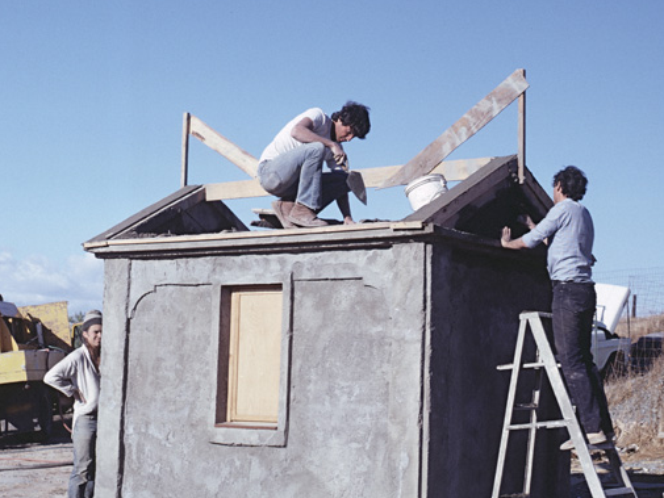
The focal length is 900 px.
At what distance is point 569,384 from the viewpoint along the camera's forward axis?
6.90 m

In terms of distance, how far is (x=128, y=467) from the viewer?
7746 millimetres

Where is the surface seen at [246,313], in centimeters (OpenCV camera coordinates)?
(-70, 53, 743)

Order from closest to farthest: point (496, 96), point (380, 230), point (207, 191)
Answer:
point (380, 230) < point (496, 96) < point (207, 191)

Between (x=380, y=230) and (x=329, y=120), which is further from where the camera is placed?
(x=329, y=120)

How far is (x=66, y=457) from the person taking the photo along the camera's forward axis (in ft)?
51.1

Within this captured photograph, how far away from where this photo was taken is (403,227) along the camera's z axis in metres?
6.48

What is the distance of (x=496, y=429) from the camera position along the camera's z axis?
23.9 feet

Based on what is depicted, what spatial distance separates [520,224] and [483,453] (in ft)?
6.89

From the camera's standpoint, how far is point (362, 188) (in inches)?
324

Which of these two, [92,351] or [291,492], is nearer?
[291,492]

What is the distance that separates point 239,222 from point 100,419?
271cm

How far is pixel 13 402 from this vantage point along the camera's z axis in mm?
17618

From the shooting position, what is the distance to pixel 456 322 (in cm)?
681

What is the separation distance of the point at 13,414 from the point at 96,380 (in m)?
10.4

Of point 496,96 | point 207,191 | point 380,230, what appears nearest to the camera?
point 380,230

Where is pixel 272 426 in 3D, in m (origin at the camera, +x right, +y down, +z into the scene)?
(-0.47, 1.41, 7.14)

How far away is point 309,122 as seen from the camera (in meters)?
7.91

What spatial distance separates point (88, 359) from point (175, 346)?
1.25 m

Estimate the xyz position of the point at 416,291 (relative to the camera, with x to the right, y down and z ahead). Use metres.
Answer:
(0.61, 0.31, 6.54)

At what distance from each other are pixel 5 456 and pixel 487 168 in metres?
12.0

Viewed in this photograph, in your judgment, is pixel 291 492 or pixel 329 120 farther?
pixel 329 120

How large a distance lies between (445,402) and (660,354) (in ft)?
48.9
